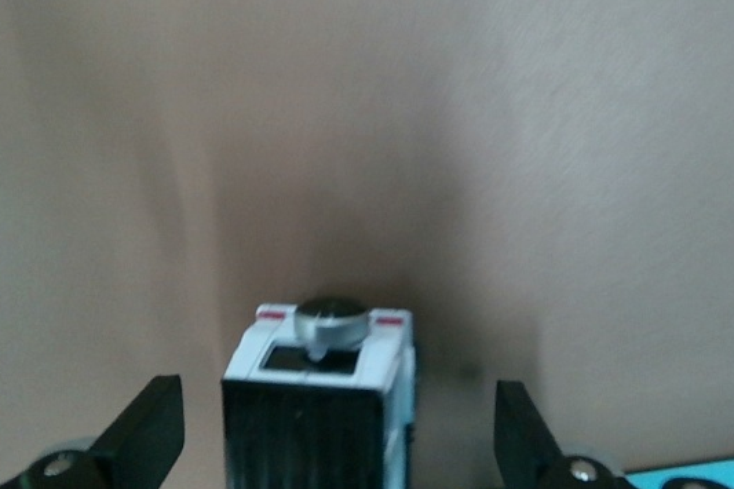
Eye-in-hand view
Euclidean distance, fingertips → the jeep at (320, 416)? About 1.6 in from the jeep at (320, 416).
